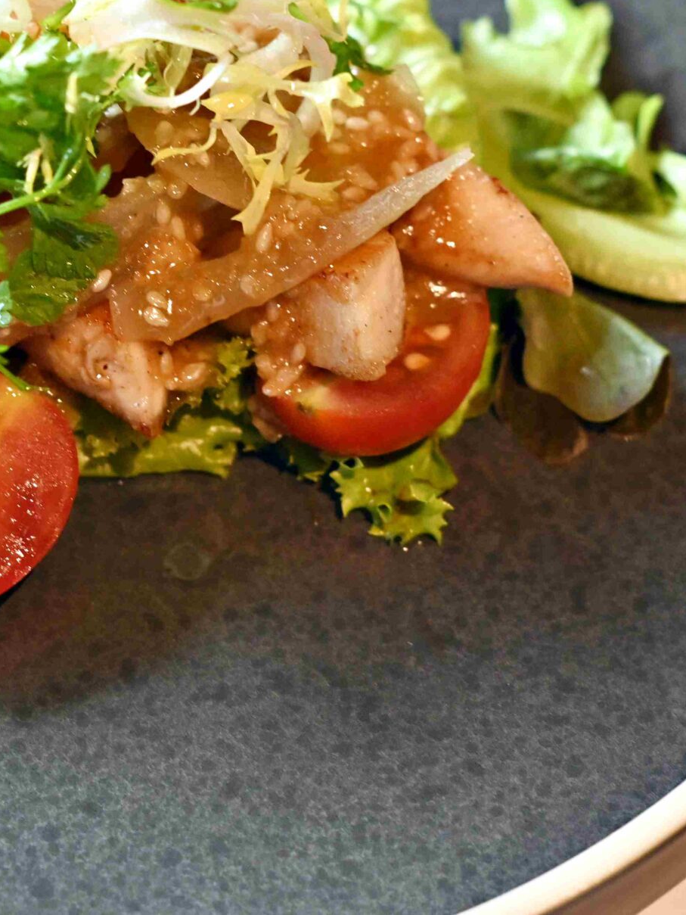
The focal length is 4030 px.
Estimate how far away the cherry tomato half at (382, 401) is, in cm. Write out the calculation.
Edges: (306, 442), (483, 288)
Physical size: about 2.8 cm
Apparent size = sqrt((483 - 306)^2 + (442 - 288)^2) = 235 px
Depth = focal length * physical size / apparent size = 4030 * 2.8 / 235 = 48.0 cm
